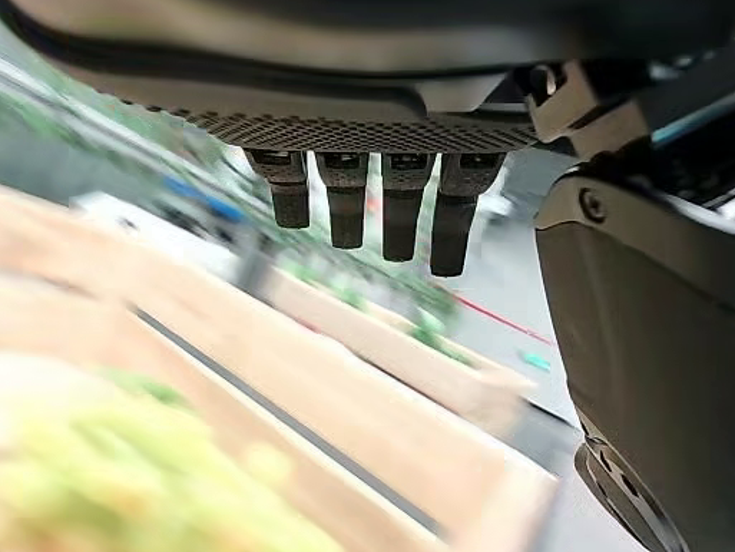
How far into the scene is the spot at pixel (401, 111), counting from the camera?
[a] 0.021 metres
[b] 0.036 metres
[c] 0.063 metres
c
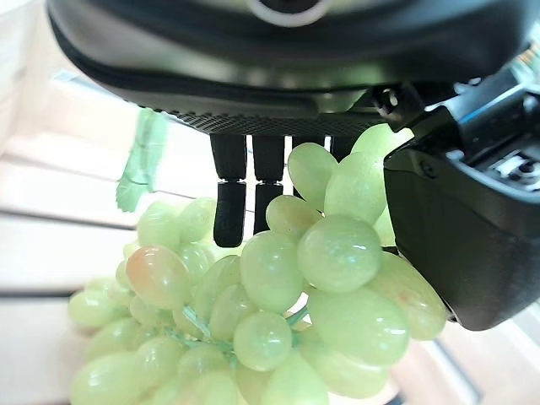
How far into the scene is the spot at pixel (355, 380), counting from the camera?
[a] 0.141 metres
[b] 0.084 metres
b
